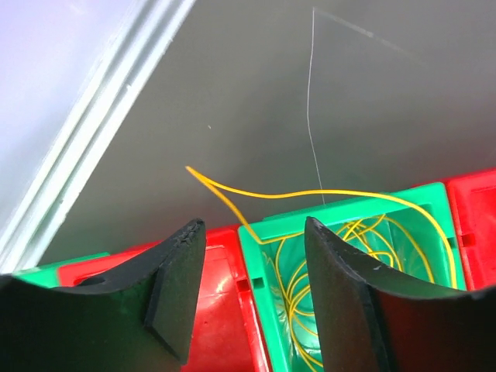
The forward offset of the green plastic bin at (429,197) from the gripper's fingertips along the approach axis is 2.3 cm.
Compared with the jaws, the green plastic bin at (429,197) is off to the right.
